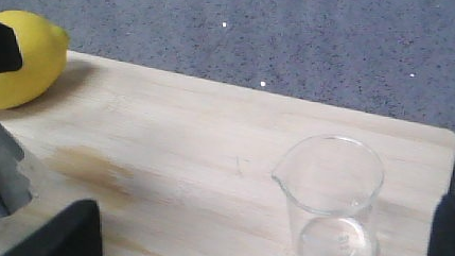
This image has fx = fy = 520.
**Is the lemon lost if only the left half of the frame is kept?**
no

**Would rotating the camera to the left push the lemon further from the centre of view?**
no

